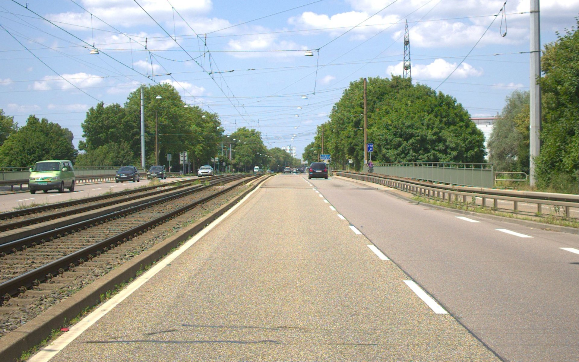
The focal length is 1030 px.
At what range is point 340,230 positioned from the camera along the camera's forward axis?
75.2 ft

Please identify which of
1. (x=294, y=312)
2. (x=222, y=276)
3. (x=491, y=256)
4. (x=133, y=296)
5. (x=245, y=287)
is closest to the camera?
(x=294, y=312)

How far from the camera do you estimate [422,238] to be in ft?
68.8

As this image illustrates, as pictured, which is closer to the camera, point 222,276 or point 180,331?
point 180,331

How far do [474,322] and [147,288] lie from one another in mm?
4131

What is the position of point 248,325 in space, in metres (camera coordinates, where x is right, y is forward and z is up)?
(-0.36, 9.42, -1.35)

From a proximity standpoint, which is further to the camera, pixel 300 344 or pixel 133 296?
pixel 133 296

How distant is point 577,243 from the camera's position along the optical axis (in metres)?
20.1

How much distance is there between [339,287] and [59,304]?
142 inches

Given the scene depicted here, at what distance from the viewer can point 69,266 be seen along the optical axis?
1412 cm

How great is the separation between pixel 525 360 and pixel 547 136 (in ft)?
117

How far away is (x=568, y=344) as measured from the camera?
858cm

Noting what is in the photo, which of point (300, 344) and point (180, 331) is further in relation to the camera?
point (180, 331)

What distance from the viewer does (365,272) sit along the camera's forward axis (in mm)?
14127

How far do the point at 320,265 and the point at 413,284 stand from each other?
2528 millimetres

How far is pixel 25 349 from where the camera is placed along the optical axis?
774 centimetres

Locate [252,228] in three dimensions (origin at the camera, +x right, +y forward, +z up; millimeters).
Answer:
(-793, 23424, -1149)

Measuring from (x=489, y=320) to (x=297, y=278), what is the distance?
3855mm

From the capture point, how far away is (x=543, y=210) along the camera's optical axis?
30.7m

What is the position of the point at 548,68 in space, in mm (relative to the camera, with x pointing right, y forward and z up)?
(10713, 42441, 4450)

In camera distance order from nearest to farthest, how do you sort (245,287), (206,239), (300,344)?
(300,344) < (245,287) < (206,239)

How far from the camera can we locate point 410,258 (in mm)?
16421

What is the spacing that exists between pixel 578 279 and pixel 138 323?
265 inches
